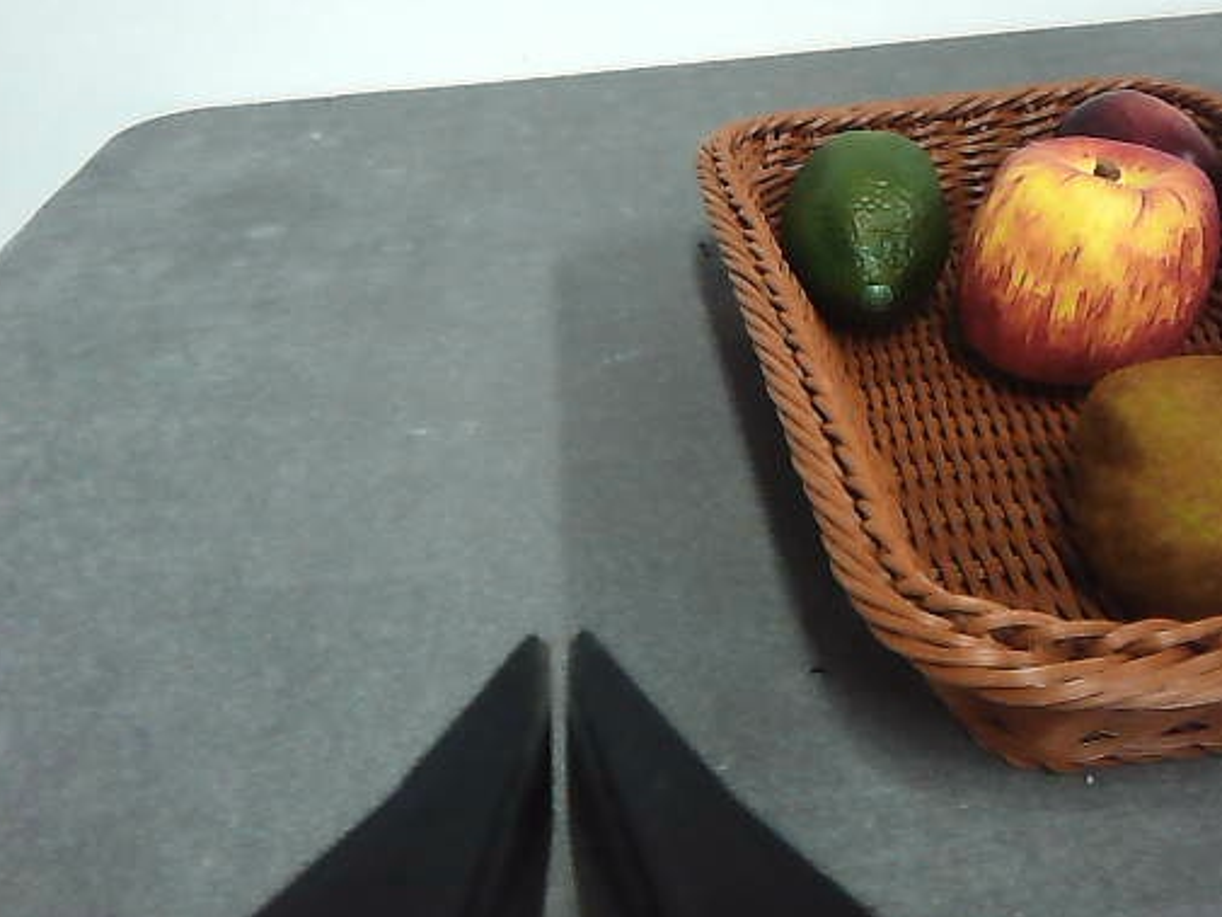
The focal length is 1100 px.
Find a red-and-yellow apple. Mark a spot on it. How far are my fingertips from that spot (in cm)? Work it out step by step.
Where the fingertips would meet: pixel (569, 667), depth ≈ 12.3 cm
Red-and-yellow apple: pixel (1092, 238), depth ≈ 30.3 cm
Forward = object depth − fingertip depth = 30.3 − 12.3 = 18.0 cm
Right of the fingertips ≈ 14.5 cm
Down from the fingertips ≈ -7.5 cm
Straight-line distance = √(forward² + right² + down²) = √(18.0² + 14.5² + (-7.5)²) = 24.3 cm
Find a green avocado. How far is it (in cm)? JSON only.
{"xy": [867, 231], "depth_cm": 35.5}
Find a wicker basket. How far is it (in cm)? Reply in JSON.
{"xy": [932, 460], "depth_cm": 31.9}
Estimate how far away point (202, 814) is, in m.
0.251
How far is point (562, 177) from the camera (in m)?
0.562
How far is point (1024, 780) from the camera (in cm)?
24.1
